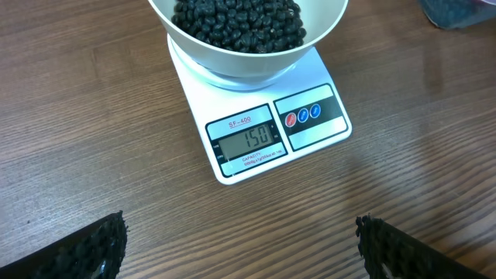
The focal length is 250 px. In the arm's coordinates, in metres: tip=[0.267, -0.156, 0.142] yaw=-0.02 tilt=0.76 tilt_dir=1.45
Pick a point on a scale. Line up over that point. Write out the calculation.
Scale: at (271, 118)
Spot straight below the gripper: (232, 221)
Error right in the picture ≈ 0.036 m
Error up in the picture ≈ 0.100 m
Picture right, in the arm's axes = (cos(yaw), sin(yaw)) = (cos(-0.02), sin(-0.02)) = (1.000, -0.020)
Picture up, in the arm's axes = (-sin(yaw), cos(yaw)) = (0.020, 1.000)
Move = error right × picture right + error up × picture up = 0.036 × (1.000, -0.020) + 0.100 × (0.020, 1.000) = (0.038, 0.099) m
New position = tip + move = (0.267, -0.156) + (0.038, 0.099) = (0.305, -0.057) m
Length of the move = √(0.038² + 0.099²) = 0.106 m
Already lined up (within 0.02 m)? 0.106 ≥ 0.02, so no
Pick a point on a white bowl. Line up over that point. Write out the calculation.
White bowl: at (235, 64)
Spot straight below the gripper: (232, 221)
Error right in the picture ≈ -0.004 m
Error up in the picture ≈ 0.113 m
Picture right, in the arm's axes = (cos(yaw), sin(yaw)) = (cos(-0.02), sin(-0.02)) = (1.000, -0.020)
Picture up, in the arm's axes = (-sin(yaw), cos(yaw)) = (0.020, 1.000)
Move = error right × picture right + error up × picture up = -0.004 × (1.000, -0.020) + 0.113 × (0.020, 1.000) = (-0.002, 0.113) m
New position = tip + move = (0.267, -0.156) + (-0.002, 0.113) = (0.265, -0.043) m
Length of the move = √((-0.002)² + 0.113²) = 0.113 m
Already lined up (within 0.02 m)? 0.113 ≥ 0.02, so no
